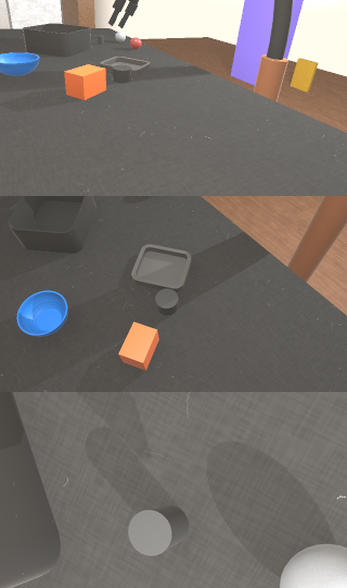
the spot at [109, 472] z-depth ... 19 cm.
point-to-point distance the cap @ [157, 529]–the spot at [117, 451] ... 6 cm.
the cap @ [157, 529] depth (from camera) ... 15 cm.
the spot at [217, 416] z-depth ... 17 cm.
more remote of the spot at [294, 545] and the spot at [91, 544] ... The spot at [91, 544].
